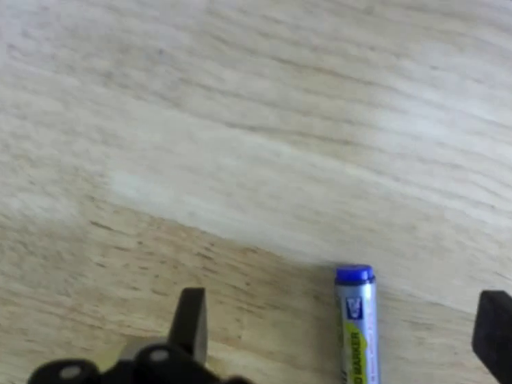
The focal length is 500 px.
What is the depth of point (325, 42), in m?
0.23
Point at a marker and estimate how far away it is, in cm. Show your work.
Position in the image: (359, 343)
Opposite edges: (341, 340), (377, 338)
Apparent size = √((377 − 341)² + (340 − 338)²) = 36 px
Physical size ≈ 1.7 cm
Depth = focal length × physical size / apparent size = 500 × 1.7 / 36 = 23.6 cm
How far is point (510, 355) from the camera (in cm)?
13.9
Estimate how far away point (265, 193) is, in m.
0.24
